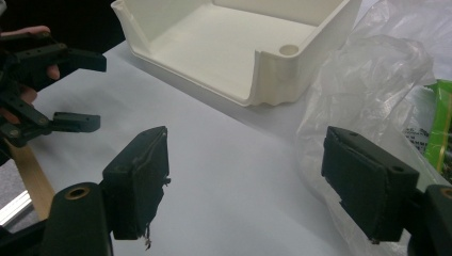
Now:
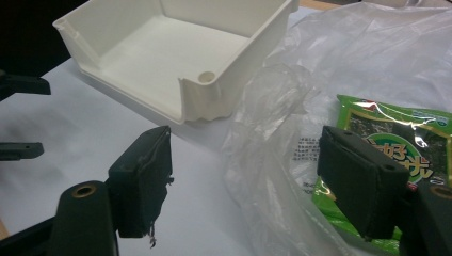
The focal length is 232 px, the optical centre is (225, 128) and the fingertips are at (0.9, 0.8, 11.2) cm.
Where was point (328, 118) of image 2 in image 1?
[416, 107]
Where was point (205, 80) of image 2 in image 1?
[287, 53]
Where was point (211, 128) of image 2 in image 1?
[275, 114]
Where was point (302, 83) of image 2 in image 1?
[415, 53]
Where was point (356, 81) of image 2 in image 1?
[445, 68]
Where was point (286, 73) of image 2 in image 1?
[388, 44]
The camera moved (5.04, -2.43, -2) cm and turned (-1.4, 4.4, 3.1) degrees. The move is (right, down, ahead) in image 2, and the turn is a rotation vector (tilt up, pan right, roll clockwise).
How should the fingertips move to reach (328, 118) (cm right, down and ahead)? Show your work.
Match in image 1: (416, 107)
Lens distortion: small
With the camera's turn undone = (416, 107) rotated by (1.4, -4.4, -3.1) degrees = (387, 93)
Parallax in x = 387 − 328 = 59 px
Pixels from centre = 387 − 225 = 162 px
Depth = (focal length × move right − pixels from centre × move ahead) / parallax = (232 × 5.04 − 162 × (-2)) / 59 = (1169.28 − (-324)) / 59 = 1493.28 / 59 = 25.3 cm
Right of the camera ≈ 11.4 cm
Down from the camera ≈ -1.1 cm
Offset = (right, down, depth) − fingertips = (11.4, -1.1, 25.3) − (0.9, 0.8, 11.2) = (10.5, -1.9, 14.1) cm
Between the fingers? no
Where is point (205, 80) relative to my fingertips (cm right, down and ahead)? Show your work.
Match in image 1: (287, 53)
Lens distortion: small
With the camera's turn undone = (287, 53) rotated by (1.4, -4.4, -3.1) degrees = (264, 45)
Parallax in x = 264 − 205 = 59 px
Pixels from centre = 264 − 225 = 39 px
Depth = (focal length × move right − pixels from centre × move ahead) / parallax = (232 × 5.04 − 39 × (-2)) / 59 = (1169.28 − (-78)) / 59 = 1247.28 / 59 = 21.1 cm
Right of the camera = (x − centre x) × depth / focal length = (205 − 225) × 21.1 / 232 = -1.8 cm
Down from the camera = (y − centre y) × depth / focal length = (80 − 128) × 21.1 / 232 = -4.4 cm
Offset = (right, down, depth) − fingertips = (-1.8, -4.4, 21.1) − (0.9, 0.8, 11.2) = (-2.7, -5.2, 9.9) cm
Between the fingers? no
